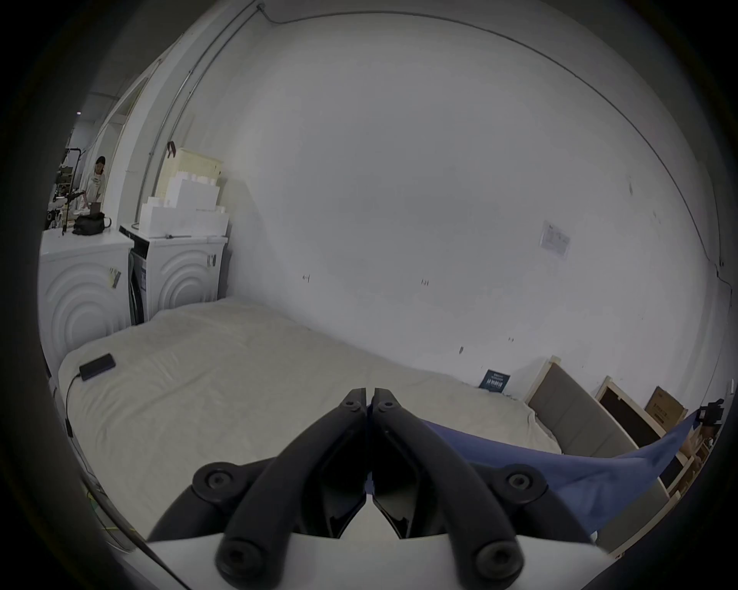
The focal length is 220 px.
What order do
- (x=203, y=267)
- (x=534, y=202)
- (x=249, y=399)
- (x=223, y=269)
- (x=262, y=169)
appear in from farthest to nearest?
(x=223, y=269)
(x=262, y=169)
(x=203, y=267)
(x=534, y=202)
(x=249, y=399)

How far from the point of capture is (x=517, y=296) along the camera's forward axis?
3.383 ft

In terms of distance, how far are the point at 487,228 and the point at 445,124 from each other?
0.638m

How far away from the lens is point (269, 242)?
1236mm

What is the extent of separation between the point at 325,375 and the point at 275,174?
3.964 feet

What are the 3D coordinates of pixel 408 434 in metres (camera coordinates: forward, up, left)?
(0.069, -0.051, -0.014)

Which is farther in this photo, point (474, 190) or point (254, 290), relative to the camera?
point (254, 290)

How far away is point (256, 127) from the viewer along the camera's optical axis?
3.635 ft

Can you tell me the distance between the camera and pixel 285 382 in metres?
0.725

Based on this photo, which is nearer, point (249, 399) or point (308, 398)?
point (249, 399)

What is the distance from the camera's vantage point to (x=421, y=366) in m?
1.191

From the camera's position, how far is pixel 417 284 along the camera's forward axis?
1.125 m

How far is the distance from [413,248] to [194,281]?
1.260 meters

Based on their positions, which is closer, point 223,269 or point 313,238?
point 313,238

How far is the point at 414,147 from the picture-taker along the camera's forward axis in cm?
98.5

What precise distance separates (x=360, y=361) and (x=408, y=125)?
4.301 feet

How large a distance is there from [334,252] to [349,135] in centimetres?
69.9

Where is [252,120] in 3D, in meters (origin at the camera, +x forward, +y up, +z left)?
(1.100, 1.288, 0.862)

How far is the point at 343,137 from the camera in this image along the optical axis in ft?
3.408

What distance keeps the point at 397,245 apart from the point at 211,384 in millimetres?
1029

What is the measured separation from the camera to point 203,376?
564mm

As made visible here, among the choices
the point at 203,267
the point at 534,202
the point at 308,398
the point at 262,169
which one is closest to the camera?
the point at 308,398

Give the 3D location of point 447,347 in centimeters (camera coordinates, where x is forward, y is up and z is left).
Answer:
(114.9, -28.7, -43.6)
